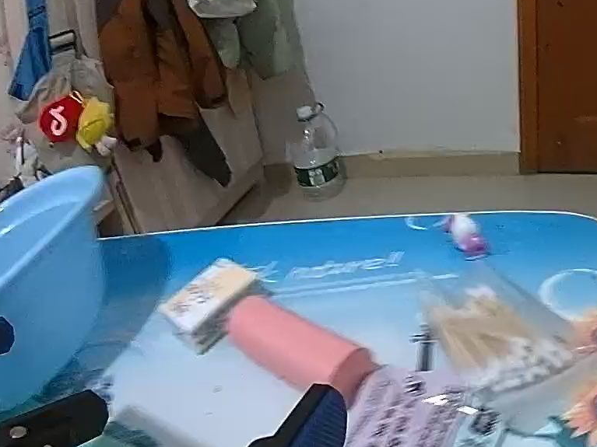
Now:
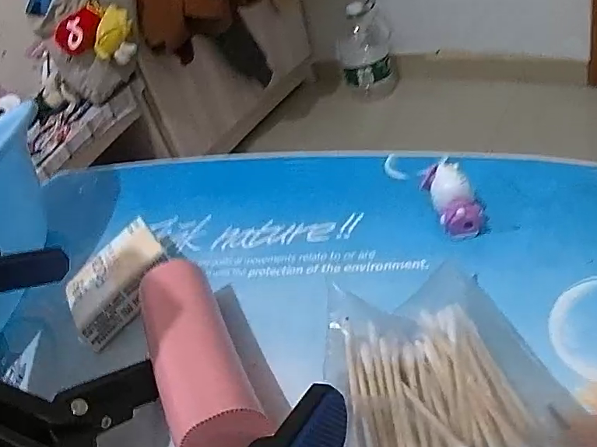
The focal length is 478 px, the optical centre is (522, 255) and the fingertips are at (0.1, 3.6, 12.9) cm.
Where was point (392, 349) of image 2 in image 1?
[455, 308]
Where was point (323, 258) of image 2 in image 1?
[382, 278]
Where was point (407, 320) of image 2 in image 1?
[461, 293]
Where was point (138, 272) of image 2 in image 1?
[238, 291]
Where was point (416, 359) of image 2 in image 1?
[472, 310]
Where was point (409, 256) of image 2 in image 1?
[443, 272]
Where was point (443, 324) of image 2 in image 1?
[482, 294]
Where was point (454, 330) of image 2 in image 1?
[490, 296]
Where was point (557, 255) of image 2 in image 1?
[539, 262]
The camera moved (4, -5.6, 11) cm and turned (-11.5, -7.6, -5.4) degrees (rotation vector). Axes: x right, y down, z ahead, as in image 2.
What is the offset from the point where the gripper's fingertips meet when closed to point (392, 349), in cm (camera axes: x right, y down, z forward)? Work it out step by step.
Same point in image 1: (455, 308)
Lens distortion: small
Corrected for the turn = (455, 308) rotated by (11.5, 7.6, 5.4) degrees = (519, 208)
Parallax in y = 208 - 349 = -141 px
Pixels from centre = 208 - 255 = -47 px
Depth = (focal length × move down - pixels from centre × move ahead) / parallax = (478 × (-5.6) - (-47) × 11) / (-141) = (-2676.8 - (-517)) / (-141) = -2159.8 / (-141) = 15.3 cm
Right of the camera ≈ -4.3 cm
Down from the camera ≈ 3.2 cm
From the fingertips = (right, down, depth) - fingertips = (-4.3, 3.2, 15.3) - (0.1, 3.6, 12.9) = (-4.4, -0.4, 2.4) cm
Between the fingers? no
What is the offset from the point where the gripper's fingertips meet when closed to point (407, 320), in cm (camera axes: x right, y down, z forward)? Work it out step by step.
Same point in image 1: (461, 293)
Lens distortion: small
Corrected for the turn = (461, 293) rotated by (11.5, 7.6, 5.4) degrees = (526, 194)
Parallax in y = 194 - 320 = -126 px
Pixels from centre = 194 - 255 = -61 px
Depth = (focal length × move down - pixels from centre × move ahead) / parallax = (478 × (-5.6) - (-61) × 11) / (-126) = (-2676.8 - (-671)) / (-126) = -2005.8 / (-126) = 15.9 cm
Right of the camera = (x - centre x) × depth / focal length = (407 - 522) × 15.9 / 478 = -3.8 cm
Down from the camera = (y - centre y) × depth / focal length = (320 - 255) × 15.9 / 478 = 2.2 cm
From the fingertips = (right, down, depth) - fingertips = (-3.8, 2.2, 15.9) - (0.1, 3.6, 12.9) = (-3.9, -1.4, 3.0) cm
Between the fingers? no
